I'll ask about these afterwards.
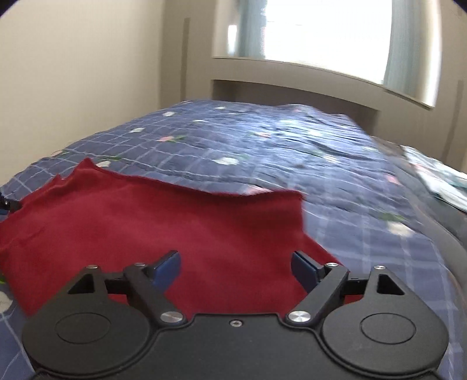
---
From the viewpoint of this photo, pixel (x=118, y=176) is 33.2 centimeters away.
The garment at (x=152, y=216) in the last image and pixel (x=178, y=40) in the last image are 193.5 centimeters apart.
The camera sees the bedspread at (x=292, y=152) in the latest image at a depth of 51.1 centimeters.
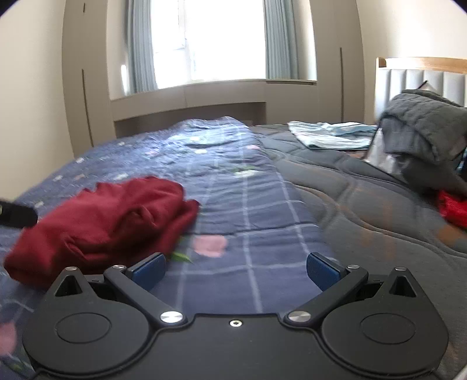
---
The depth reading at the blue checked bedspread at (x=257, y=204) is 34.1 centimeters.
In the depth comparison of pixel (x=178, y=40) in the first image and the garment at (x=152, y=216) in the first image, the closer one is the garment at (x=152, y=216) in the first image.
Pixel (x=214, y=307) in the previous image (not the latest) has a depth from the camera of 17.1 centimeters.
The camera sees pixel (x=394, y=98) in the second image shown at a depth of 49.5 centimeters.
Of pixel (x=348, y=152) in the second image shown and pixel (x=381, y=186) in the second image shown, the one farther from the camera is pixel (x=348, y=152) in the second image shown.
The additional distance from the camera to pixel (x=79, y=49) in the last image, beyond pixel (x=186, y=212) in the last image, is 95.3 centimeters.
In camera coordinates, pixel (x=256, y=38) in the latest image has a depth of 187.6 centimeters.
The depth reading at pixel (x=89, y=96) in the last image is 150.4 centimeters.
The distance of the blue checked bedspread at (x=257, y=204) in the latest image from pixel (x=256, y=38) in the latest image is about 234.0 centimeters.
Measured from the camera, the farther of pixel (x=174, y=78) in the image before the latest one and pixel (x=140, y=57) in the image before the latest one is pixel (x=174, y=78) in the image before the latest one.
